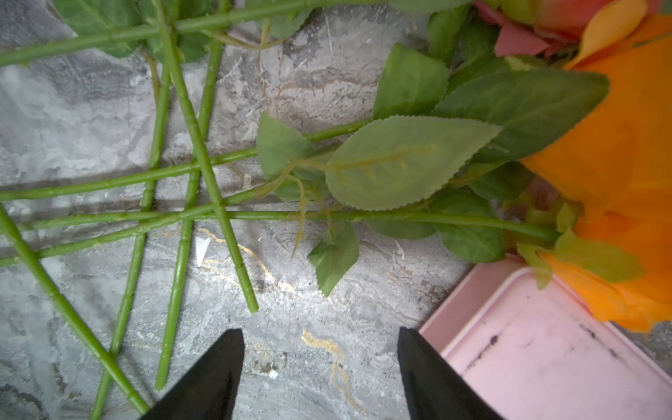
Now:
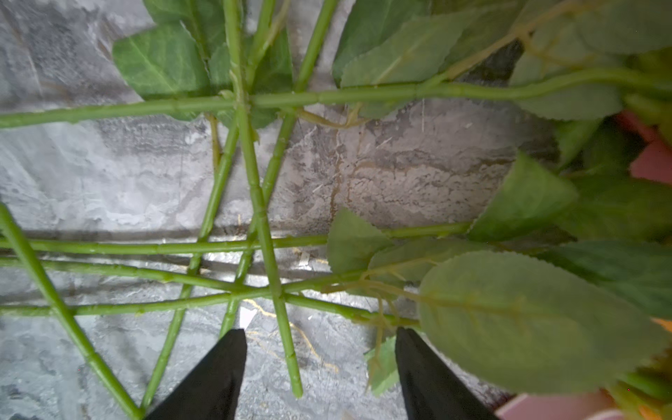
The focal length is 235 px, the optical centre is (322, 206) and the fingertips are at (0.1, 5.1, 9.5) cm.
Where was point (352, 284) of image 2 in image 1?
[279, 179]
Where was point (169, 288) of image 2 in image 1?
[127, 226]
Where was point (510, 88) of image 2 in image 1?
out of view
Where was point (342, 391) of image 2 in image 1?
[300, 311]
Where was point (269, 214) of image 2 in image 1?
[211, 142]
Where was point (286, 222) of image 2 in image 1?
[227, 148]
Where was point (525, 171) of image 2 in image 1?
[401, 53]
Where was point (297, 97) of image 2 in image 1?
[211, 19]
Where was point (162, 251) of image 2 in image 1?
[115, 184]
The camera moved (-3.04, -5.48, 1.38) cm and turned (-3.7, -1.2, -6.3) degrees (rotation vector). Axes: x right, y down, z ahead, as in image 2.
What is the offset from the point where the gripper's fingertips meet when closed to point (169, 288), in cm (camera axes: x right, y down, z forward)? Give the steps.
Match in image 1: (127, 226)
Lens distortion: small
Corrected for the turn = (127, 226) rotated by (3.7, 1.2, 6.3) degrees = (135, 190)
Shift in y = 190 − 288 = -98 px
Pixels from centre = 190 − 206 = -16 px
Depth = (focal length × move down − pixels from centre × move ahead) ÷ shift = (235 × (-5.48) − (-16) × 1.38) ÷ (-98) = (-1287.8 − (-22.08)) ÷ (-98) = -1265.72 ÷ (-98) = 12.9 cm
Right of the camera ≈ -8.4 cm
Down from the camera ≈ 4.2 cm
From the fingertips = (right, down, depth) − fingertips = (-8.4, 4.2, 12.9) − (0.1, 5.1, 9.5) = (-8.5, -0.9, 3.4) cm
If I closed now, would that point be between the fingertips? no
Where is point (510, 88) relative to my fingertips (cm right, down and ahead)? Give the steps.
Match in image 1: out of view, so can't triangulate
Estimated depth ≈ 8.9 cm
Right of the camera ≈ 7.1 cm
Down from the camera ≈ -4.2 cm
From the fingertips = (right, down, depth) − fingertips = (7.1, -4.2, 8.9) − (0.1, 5.1, 9.5) = (7.0, -9.3, -0.6) cm
If I closed now, would that point be between the fingertips? no
